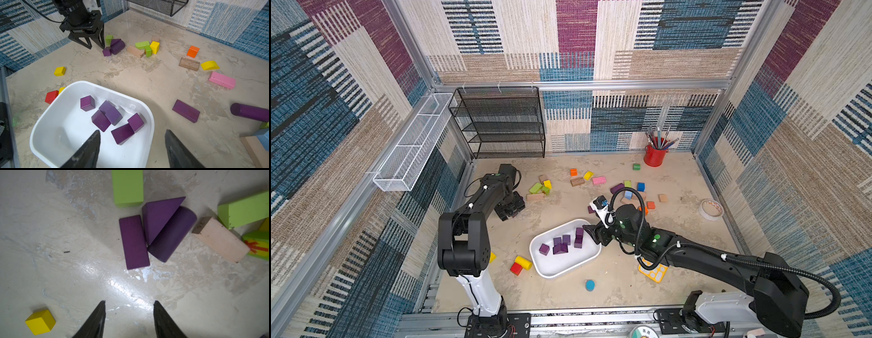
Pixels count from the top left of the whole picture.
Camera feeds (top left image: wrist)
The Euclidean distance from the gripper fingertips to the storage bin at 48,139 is 243 mm.
